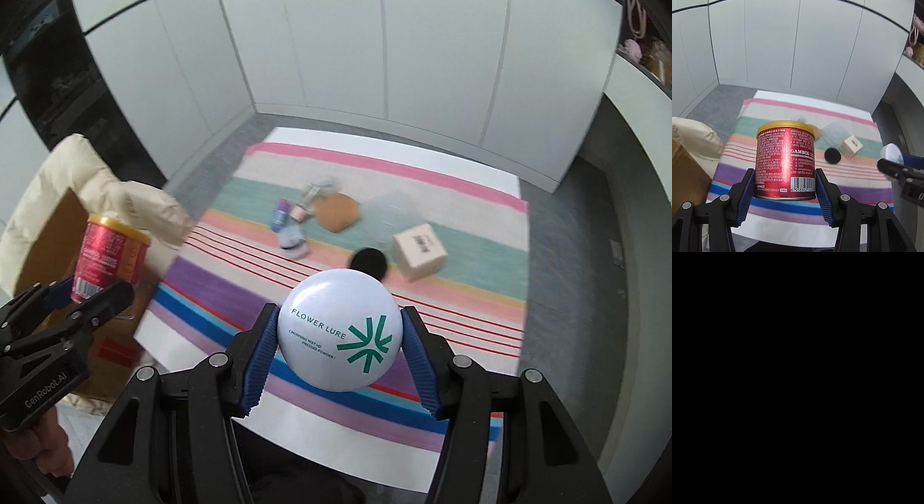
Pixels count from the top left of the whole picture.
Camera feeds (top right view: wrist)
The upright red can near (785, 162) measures 4.7 cm across.
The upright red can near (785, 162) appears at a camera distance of 9.4 cm.
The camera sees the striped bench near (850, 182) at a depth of 33.2 cm.
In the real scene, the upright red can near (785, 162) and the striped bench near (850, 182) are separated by 32.3 cm, point to point.
